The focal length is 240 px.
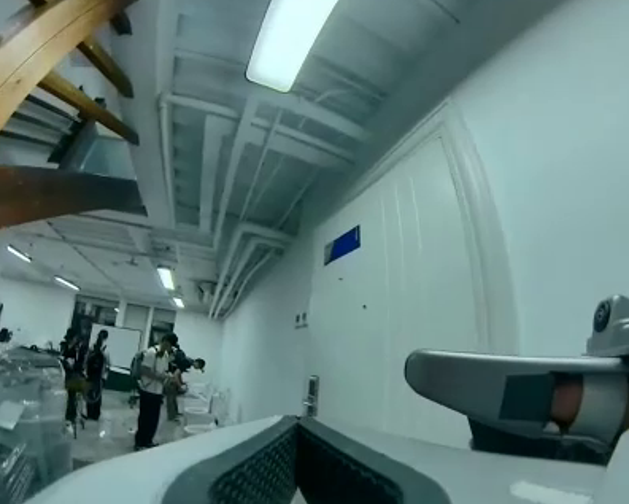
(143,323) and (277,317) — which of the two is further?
(143,323)

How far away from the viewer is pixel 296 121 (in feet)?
3.97

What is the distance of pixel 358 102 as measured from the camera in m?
1.26

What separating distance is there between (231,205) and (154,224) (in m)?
0.76

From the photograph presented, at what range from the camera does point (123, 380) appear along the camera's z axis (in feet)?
10.90

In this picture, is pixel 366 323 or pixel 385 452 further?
pixel 366 323

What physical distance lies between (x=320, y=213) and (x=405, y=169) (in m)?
0.81

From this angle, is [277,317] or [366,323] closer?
[366,323]

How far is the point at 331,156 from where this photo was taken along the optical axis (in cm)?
133.0

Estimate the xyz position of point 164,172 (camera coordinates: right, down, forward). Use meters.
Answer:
(-0.971, -0.565, 1.422)

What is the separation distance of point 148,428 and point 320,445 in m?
3.49

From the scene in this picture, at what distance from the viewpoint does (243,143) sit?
1.22 meters

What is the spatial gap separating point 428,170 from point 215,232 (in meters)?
1.86

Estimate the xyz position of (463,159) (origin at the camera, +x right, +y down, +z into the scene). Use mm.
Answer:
(467, -305, 708)

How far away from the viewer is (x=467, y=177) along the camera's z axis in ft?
2.23

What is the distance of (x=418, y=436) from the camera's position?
21.25 inches

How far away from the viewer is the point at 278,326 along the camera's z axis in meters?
1.90

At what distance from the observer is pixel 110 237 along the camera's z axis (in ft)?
7.88

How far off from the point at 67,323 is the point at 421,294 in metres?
5.65

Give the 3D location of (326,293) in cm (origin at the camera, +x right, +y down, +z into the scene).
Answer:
(6.3, 20.9, 121.0)

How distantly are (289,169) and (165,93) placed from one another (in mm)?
907

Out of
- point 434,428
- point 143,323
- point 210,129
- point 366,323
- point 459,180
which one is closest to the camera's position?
point 434,428

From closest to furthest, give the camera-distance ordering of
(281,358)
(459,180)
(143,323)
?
(459,180), (281,358), (143,323)
